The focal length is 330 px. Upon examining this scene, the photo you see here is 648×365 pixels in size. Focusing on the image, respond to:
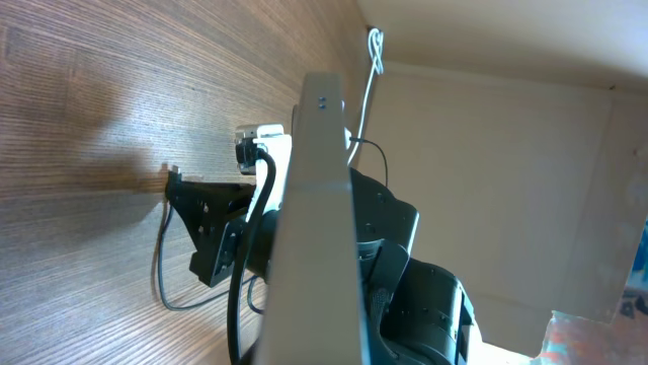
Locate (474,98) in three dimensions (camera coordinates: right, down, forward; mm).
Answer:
(435, -246, 948)

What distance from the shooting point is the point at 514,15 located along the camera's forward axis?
60.3 cm

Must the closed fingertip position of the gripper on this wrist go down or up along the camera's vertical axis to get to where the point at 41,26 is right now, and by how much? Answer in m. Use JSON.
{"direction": "up", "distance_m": 0.127}

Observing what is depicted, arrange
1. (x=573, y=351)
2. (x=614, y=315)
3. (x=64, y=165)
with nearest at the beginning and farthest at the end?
1. (x=64, y=165)
2. (x=614, y=315)
3. (x=573, y=351)

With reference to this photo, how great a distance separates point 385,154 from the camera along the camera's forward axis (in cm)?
103.4

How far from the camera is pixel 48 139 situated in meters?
0.211

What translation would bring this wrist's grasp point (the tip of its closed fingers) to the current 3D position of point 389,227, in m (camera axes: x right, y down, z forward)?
(0.038, -0.008, 0.096)

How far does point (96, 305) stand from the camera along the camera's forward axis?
0.275 metres

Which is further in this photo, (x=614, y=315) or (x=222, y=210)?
(x=614, y=315)

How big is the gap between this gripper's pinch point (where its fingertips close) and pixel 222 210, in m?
0.183

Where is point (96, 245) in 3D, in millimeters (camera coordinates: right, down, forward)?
(-183, 50, 261)

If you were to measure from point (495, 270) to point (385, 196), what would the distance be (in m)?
0.913

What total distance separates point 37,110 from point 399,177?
3.016ft

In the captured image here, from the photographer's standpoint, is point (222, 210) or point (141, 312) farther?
point (141, 312)

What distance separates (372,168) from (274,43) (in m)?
0.663

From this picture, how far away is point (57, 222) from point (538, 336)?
1.145 metres

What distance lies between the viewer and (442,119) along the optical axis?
975 mm

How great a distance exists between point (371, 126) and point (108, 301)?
0.877 metres

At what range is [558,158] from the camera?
0.892 m

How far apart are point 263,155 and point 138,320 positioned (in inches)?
8.83

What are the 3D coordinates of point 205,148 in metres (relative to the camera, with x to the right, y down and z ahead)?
(-0.129, -0.038, 0.354)

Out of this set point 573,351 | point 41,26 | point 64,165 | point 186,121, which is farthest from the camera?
point 573,351

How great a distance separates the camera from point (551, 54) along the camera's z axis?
0.727 meters

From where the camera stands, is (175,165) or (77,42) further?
(175,165)

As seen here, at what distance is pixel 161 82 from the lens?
28.1 centimetres

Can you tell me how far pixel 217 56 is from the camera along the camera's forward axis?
33.6 centimetres

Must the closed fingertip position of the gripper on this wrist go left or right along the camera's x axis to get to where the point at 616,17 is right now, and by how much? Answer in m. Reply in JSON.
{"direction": "right", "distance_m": 0.490}
